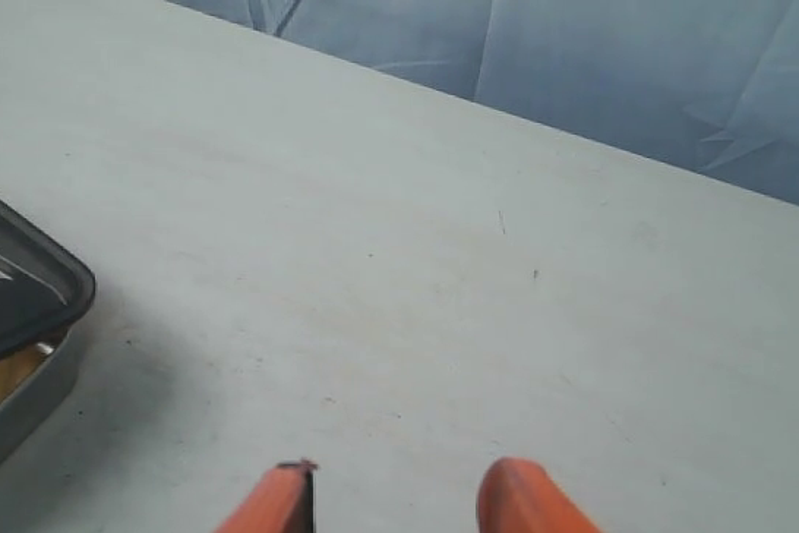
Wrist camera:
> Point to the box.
column 2, row 410
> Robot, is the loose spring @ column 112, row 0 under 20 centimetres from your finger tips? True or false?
not found
